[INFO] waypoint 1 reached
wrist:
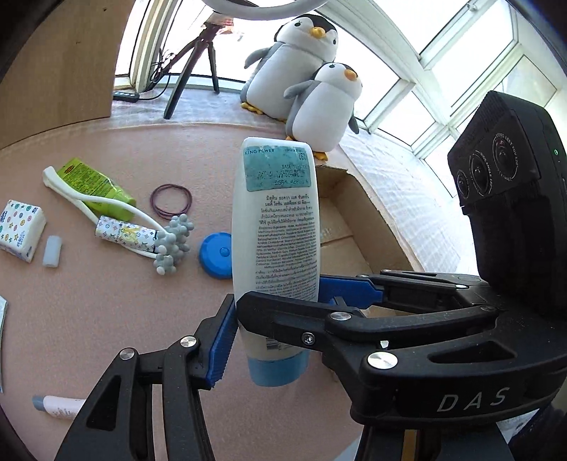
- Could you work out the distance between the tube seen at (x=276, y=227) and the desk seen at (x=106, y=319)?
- approximately 0.174m
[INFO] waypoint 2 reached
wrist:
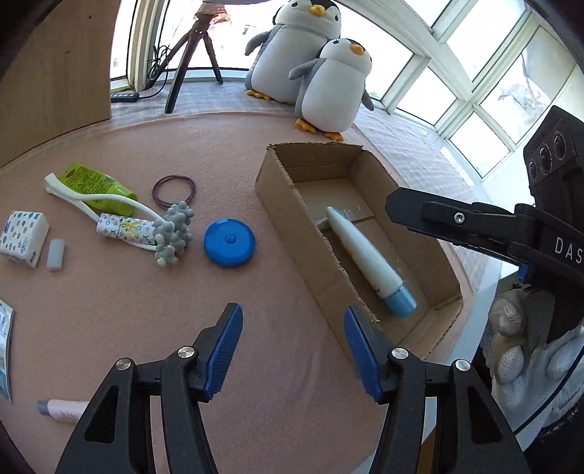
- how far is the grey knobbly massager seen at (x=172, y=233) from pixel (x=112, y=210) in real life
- approximately 0.093m
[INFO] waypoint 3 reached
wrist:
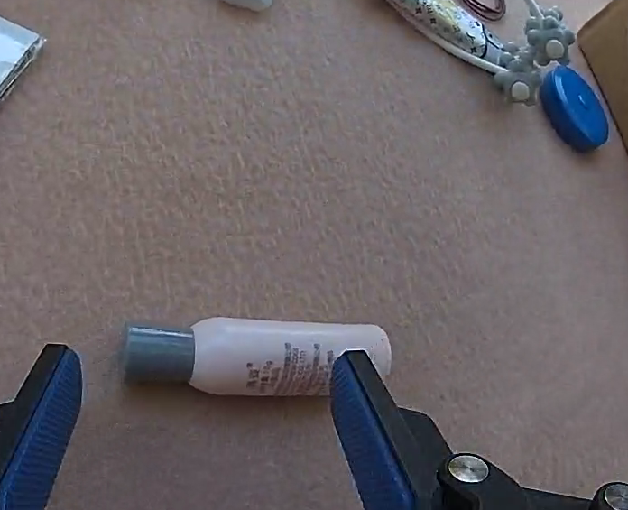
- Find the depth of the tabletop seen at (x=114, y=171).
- approximately 0.151m
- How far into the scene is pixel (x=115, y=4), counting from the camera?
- approximately 0.171m
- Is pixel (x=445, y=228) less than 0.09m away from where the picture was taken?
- no
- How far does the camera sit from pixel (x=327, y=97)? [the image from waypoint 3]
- approximately 0.199m
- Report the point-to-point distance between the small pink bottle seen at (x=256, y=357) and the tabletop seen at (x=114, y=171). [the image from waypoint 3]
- approximately 0.068m
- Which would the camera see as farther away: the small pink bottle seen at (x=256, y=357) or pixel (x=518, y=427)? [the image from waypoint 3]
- pixel (x=518, y=427)
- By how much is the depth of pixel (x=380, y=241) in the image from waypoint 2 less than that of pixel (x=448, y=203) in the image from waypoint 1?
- 0.810m
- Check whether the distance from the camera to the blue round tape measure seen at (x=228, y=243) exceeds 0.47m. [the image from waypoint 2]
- no
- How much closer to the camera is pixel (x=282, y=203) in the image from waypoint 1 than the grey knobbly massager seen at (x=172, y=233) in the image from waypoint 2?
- 0.065m
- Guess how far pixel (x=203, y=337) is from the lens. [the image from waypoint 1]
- approximately 0.076m
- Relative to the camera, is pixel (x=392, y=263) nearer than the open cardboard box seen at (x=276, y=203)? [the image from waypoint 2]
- no
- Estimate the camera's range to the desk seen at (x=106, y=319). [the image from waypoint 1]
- approximately 0.134m
